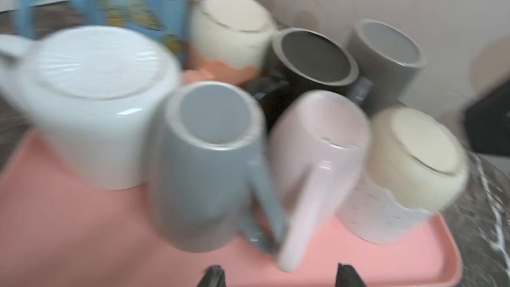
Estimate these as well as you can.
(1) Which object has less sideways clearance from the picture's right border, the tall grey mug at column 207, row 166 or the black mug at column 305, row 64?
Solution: the black mug
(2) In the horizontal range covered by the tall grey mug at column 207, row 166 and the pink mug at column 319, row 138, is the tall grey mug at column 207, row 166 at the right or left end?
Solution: left
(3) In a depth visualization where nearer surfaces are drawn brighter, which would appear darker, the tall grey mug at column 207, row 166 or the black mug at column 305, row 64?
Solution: the black mug
